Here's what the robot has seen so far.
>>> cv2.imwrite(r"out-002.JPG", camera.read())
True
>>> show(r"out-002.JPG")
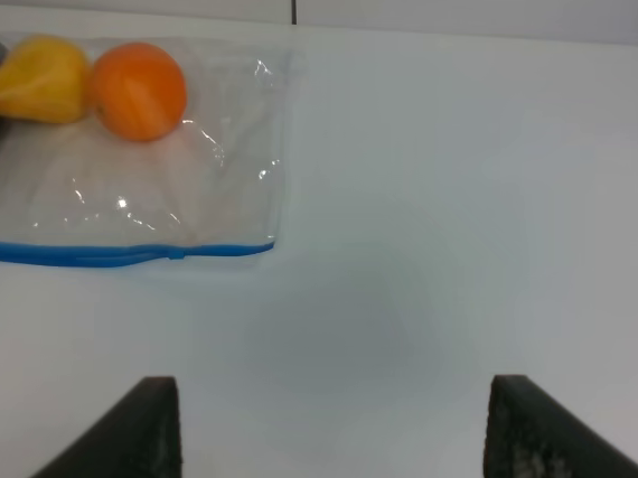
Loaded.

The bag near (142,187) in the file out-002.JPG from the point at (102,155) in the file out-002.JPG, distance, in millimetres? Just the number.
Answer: 46
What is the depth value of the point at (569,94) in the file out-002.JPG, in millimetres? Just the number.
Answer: 596
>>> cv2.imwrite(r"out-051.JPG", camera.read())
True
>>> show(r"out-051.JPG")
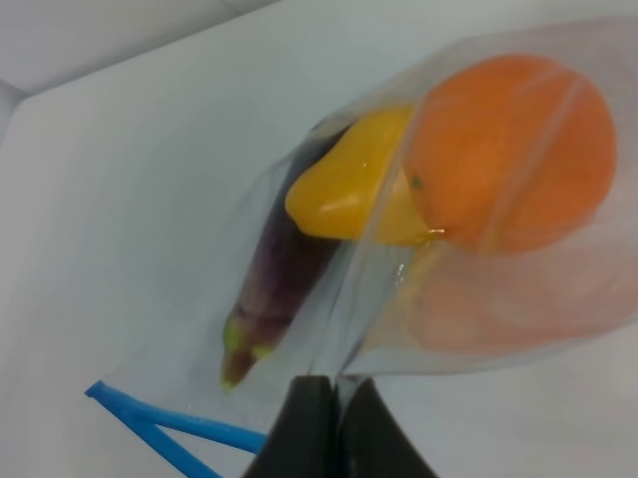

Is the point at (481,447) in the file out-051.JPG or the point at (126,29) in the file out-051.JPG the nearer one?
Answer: point at (481,447) in the file out-051.JPG
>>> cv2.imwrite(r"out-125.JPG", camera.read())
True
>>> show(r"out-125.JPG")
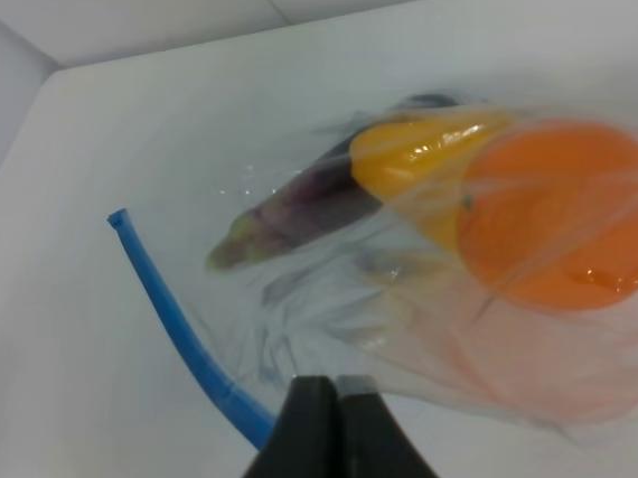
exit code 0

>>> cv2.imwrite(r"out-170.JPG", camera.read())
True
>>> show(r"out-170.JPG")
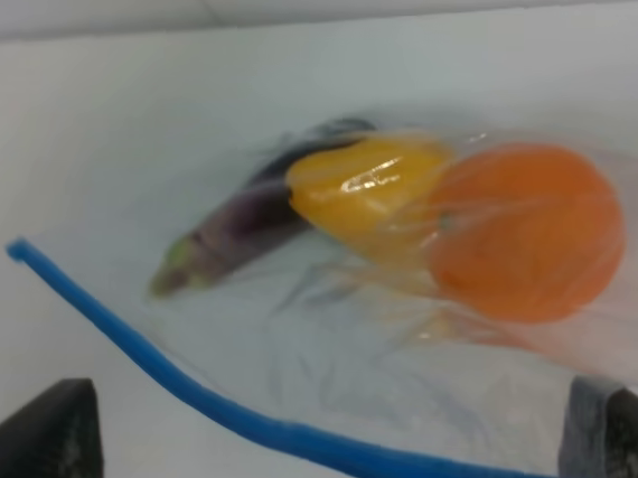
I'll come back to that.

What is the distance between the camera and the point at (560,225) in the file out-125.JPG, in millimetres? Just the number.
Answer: 287
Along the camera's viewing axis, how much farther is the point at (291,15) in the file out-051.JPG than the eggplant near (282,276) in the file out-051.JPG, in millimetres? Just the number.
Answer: 102
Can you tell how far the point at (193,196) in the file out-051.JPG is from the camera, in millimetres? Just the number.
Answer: 480
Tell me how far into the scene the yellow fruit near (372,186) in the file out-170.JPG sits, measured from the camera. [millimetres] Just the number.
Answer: 335
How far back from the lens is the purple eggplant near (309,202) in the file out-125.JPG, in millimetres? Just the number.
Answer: 405
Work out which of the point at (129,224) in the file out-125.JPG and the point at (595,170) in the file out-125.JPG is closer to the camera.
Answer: point at (595,170) in the file out-125.JPG
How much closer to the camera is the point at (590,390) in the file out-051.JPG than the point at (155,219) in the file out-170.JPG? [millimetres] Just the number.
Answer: 181
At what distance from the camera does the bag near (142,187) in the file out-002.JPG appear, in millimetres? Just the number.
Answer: 517
